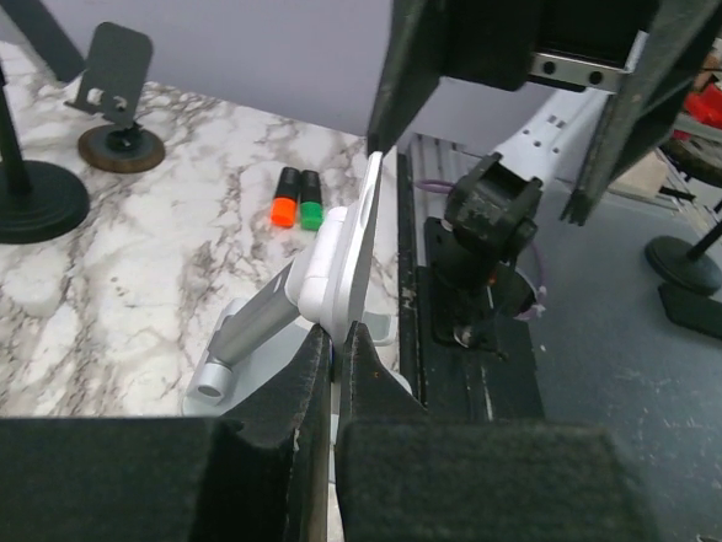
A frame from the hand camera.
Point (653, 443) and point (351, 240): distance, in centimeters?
47.9cm

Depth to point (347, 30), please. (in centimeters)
66.5cm

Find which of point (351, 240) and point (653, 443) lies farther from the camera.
point (653, 443)

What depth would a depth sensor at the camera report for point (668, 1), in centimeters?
14.6cm

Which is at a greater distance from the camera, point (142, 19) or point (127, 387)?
point (142, 19)

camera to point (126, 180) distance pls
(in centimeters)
53.5cm

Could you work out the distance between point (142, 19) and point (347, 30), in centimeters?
28.6cm

